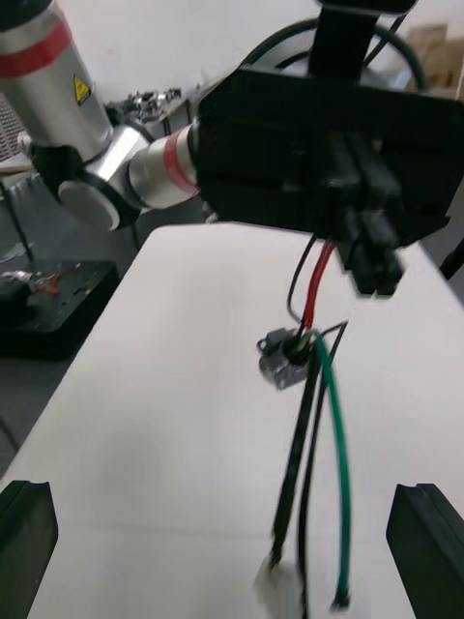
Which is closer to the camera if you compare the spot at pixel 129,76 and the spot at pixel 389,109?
spot at pixel 389,109
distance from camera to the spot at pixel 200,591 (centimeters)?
38.6
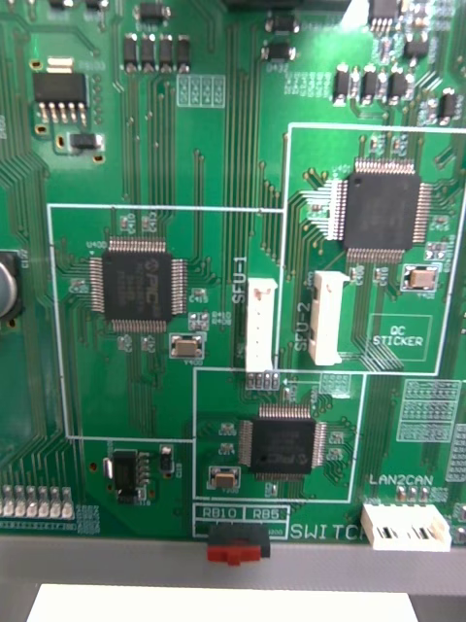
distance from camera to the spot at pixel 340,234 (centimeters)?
5.3
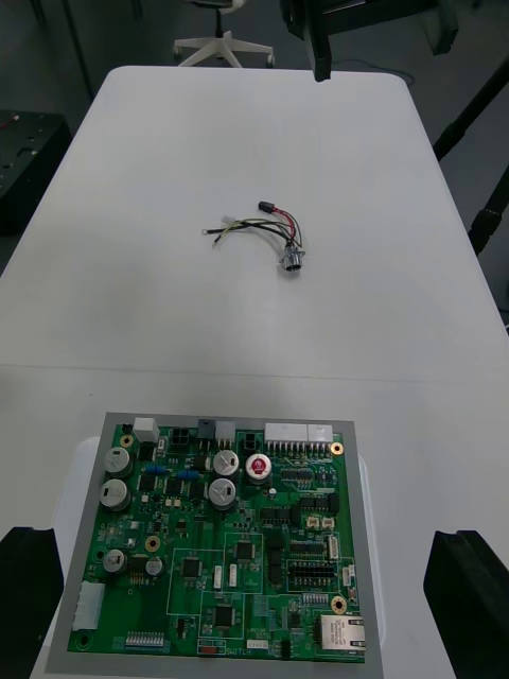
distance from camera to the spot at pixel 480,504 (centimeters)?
44.0
